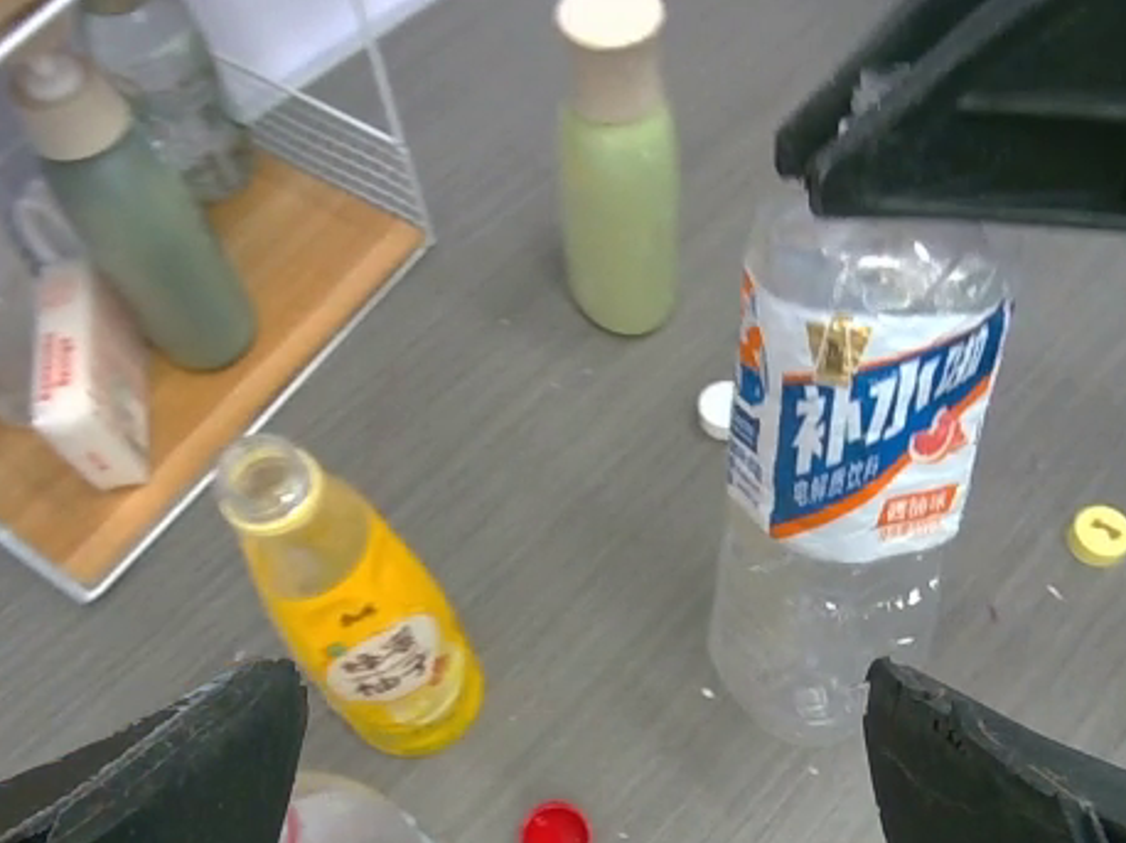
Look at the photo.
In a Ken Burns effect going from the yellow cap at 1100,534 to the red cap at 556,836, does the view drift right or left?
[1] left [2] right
1
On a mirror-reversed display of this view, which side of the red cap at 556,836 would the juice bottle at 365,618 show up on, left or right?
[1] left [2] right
2
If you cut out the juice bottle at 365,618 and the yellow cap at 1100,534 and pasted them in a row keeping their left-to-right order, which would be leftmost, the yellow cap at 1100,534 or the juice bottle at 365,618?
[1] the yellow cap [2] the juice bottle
2
